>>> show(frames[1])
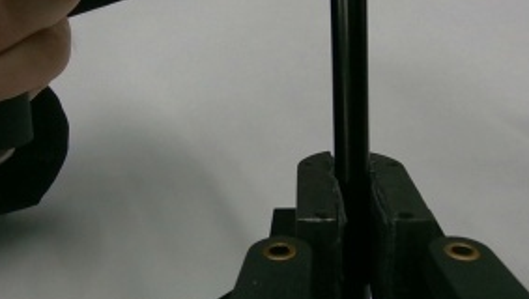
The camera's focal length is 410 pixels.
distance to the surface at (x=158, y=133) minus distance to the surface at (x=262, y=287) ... 206 millimeters
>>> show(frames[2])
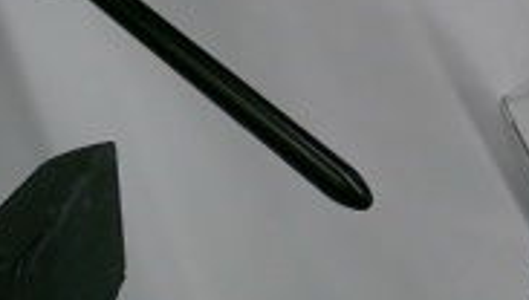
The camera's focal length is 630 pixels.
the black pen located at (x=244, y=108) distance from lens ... 128 millimeters
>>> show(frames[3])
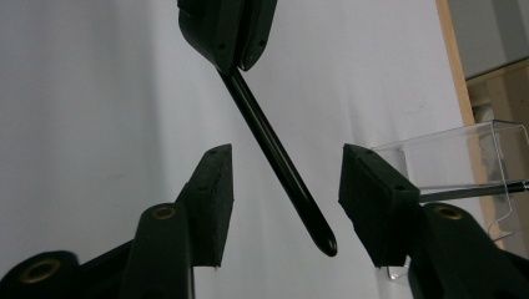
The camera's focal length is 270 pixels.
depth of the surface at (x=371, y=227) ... 78 millimeters
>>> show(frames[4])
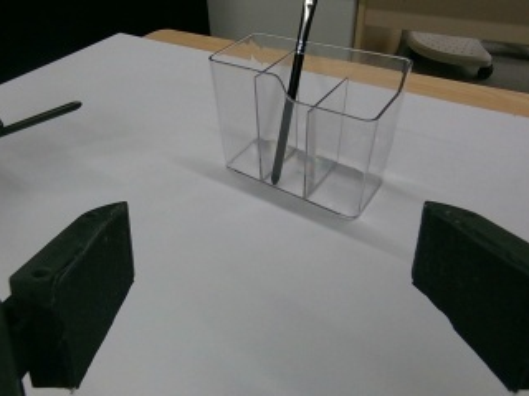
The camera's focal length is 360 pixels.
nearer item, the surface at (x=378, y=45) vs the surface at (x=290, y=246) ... the surface at (x=290, y=246)
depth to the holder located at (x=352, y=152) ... 233 millimeters
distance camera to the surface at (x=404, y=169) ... 314 millimeters
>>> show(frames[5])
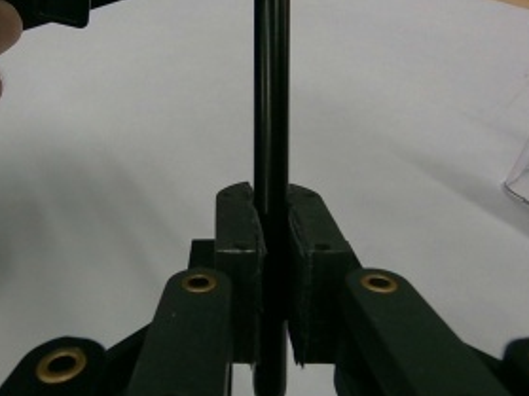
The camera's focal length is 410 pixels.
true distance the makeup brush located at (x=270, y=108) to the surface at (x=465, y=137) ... 222 millimeters
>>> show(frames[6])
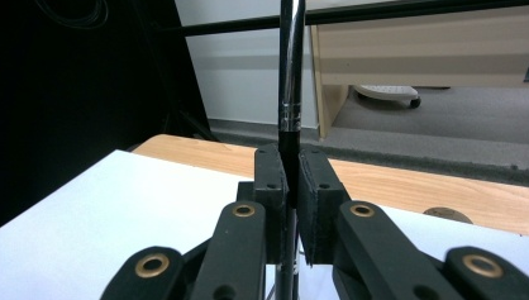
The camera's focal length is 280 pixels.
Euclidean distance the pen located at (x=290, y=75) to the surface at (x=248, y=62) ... 1449 millimeters
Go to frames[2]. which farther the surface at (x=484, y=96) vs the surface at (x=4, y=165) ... the surface at (x=484, y=96)
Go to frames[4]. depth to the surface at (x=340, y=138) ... 231 millimeters
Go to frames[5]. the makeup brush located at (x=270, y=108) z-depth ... 75 millimeters
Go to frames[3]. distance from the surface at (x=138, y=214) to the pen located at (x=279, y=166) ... 100 millimeters
